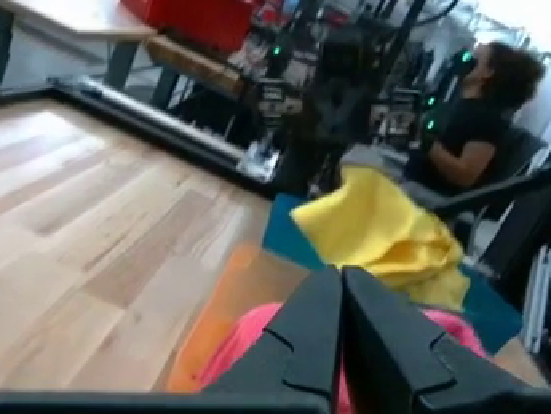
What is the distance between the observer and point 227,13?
2.058 m

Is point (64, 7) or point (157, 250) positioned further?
point (64, 7)

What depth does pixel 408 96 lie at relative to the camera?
0.564 m

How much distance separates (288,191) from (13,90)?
385 millimetres

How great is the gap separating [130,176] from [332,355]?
0.589 meters

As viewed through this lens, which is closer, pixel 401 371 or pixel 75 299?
pixel 401 371

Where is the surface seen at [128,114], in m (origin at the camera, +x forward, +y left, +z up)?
(0.787, 0.220, 0.139)

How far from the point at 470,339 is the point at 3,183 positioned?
425 millimetres

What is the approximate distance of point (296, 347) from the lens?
69 millimetres

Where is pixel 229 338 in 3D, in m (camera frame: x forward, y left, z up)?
(0.344, 0.030, -0.086)

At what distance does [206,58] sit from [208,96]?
0.193 m

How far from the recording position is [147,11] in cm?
197.3

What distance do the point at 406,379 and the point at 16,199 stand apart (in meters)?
0.485

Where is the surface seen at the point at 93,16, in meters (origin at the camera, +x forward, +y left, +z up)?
(1.630, 0.566, 0.594)

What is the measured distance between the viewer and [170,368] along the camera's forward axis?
0.368 metres

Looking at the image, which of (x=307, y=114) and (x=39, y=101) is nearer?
(x=307, y=114)

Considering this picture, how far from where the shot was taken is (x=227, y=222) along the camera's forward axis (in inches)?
24.63

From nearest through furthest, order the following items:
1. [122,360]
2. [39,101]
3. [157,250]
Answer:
[122,360], [157,250], [39,101]

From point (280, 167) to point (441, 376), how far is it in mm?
706

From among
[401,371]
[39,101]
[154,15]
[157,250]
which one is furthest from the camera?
[154,15]

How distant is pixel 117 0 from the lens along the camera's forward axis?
7.486 ft

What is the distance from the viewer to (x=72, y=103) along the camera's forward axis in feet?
2.502

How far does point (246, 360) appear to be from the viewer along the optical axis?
0.217 feet
